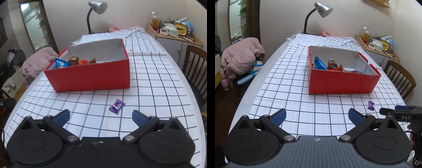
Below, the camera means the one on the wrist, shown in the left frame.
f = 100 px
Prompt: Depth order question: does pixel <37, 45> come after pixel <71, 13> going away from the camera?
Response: yep

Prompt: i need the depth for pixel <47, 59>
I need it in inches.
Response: 40.6 inches

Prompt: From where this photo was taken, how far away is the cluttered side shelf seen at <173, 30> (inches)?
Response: 22.7 inches

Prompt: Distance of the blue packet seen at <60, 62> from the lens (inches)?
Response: 12.8 inches

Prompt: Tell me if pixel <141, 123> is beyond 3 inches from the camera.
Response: yep

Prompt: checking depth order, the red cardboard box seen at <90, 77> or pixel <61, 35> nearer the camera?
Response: the red cardboard box seen at <90, 77>

